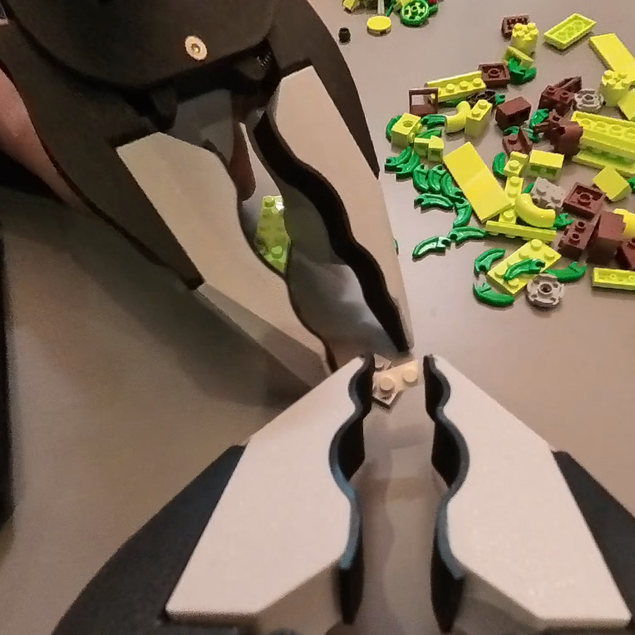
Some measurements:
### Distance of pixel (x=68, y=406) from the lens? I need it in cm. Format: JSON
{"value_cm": 20.3}

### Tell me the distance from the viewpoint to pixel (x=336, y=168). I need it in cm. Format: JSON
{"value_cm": 17.1}

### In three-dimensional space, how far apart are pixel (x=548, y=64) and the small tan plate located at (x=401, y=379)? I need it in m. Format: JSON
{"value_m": 0.234}

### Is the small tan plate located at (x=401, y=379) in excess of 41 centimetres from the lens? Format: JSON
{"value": false}

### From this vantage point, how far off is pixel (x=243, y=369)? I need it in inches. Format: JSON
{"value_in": 7.8}

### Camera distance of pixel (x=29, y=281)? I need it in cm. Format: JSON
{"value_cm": 24.9}

